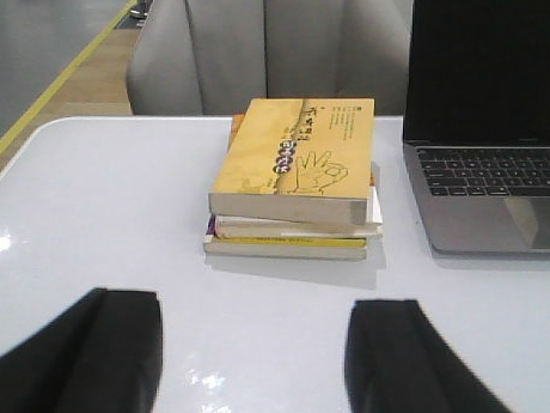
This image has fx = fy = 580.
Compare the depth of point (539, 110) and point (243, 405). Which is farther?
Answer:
point (539, 110)
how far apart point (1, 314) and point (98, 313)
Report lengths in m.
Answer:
0.444
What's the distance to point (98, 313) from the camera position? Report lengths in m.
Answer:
0.106
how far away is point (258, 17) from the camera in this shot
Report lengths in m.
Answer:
1.030
